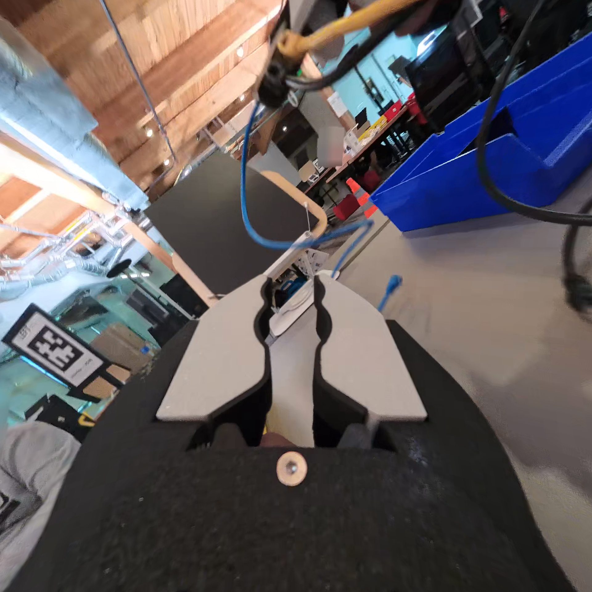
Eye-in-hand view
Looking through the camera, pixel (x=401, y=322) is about 0.320 m away.
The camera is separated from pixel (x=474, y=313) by 0.251 m.
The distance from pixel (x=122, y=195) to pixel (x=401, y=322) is 4.487 m.
